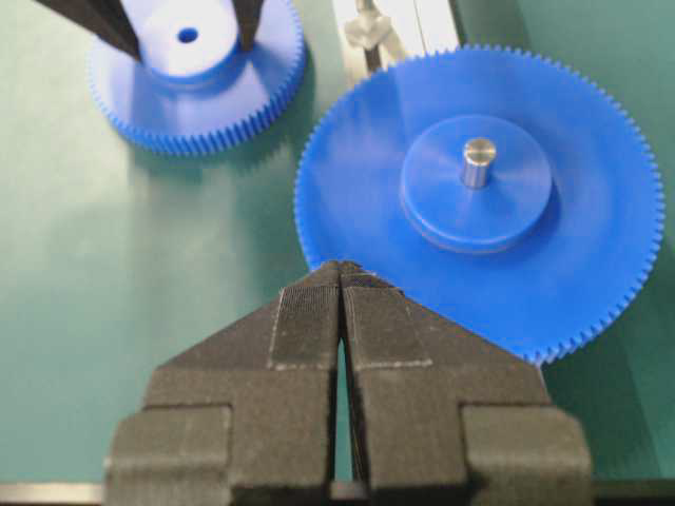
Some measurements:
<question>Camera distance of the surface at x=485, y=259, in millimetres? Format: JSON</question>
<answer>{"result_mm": 264}</answer>
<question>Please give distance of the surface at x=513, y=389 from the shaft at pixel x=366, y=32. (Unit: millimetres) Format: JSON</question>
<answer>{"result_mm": 286}</answer>
